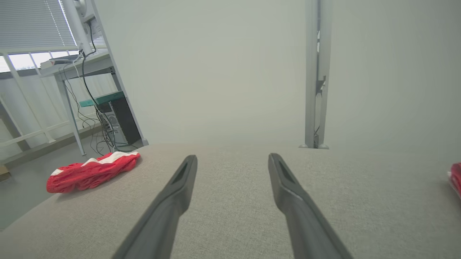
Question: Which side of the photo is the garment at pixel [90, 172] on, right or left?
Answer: left

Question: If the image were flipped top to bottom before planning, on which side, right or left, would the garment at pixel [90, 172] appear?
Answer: left

